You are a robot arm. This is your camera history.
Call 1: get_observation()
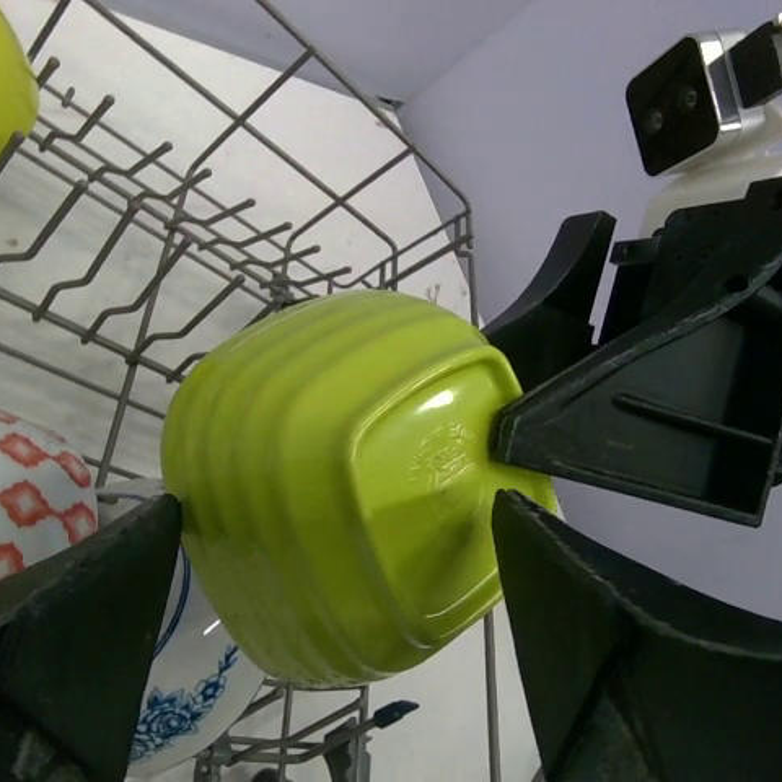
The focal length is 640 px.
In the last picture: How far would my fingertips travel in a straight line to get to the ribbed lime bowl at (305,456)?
~22 millimeters

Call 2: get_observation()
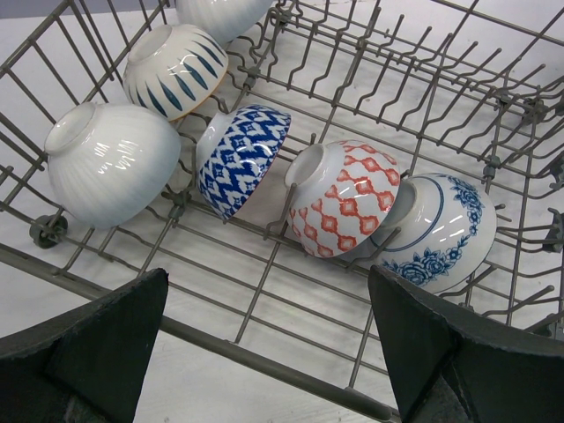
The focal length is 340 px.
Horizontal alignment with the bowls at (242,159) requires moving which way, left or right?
left

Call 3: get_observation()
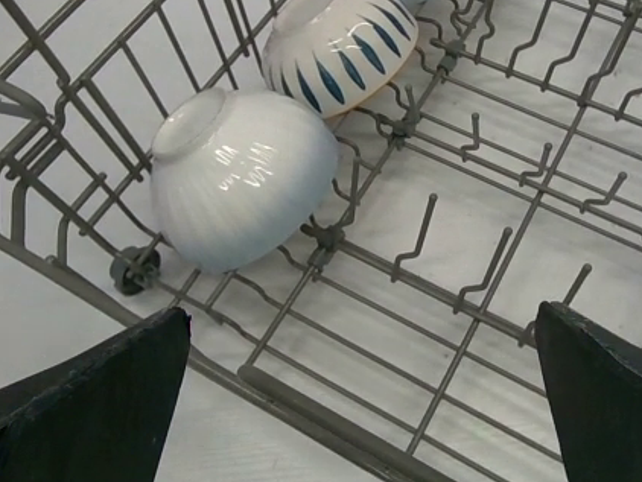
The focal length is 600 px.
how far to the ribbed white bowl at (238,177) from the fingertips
~176 millimeters

